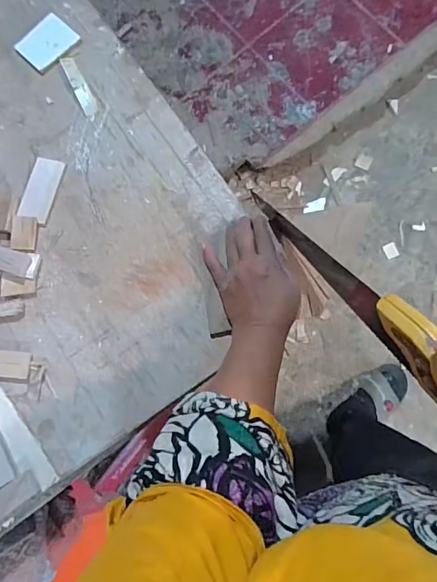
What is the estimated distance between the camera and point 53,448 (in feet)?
1.69

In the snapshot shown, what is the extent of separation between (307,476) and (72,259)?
0.89 meters

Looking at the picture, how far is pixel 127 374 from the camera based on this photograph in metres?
0.52

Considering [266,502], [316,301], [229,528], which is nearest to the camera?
[229,528]

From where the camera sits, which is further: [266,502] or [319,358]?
[319,358]

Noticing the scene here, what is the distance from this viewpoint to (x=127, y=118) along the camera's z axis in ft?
1.90

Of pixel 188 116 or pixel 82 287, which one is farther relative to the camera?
pixel 188 116

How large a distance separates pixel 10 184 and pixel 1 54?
0.646 ft

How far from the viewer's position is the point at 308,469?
1143 millimetres

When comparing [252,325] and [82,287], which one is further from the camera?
[82,287]

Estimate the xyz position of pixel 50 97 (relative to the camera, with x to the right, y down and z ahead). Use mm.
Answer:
(-227, -263, 590)

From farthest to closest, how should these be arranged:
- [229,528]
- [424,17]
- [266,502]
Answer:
1. [424,17]
2. [266,502]
3. [229,528]

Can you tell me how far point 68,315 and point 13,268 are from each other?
92mm

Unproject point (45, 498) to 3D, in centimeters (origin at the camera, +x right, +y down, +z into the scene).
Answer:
(-20.7, 24.8, 52.2)

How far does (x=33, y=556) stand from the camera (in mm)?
583

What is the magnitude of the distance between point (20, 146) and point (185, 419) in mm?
440

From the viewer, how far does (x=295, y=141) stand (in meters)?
1.16

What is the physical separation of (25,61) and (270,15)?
2.811 feet

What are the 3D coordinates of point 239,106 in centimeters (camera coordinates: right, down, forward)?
(5.8, -50.3, 118.8)

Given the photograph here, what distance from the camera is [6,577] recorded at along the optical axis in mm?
577

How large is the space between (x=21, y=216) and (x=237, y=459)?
0.42 metres

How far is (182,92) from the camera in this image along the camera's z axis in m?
1.20

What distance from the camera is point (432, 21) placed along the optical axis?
1.14 metres
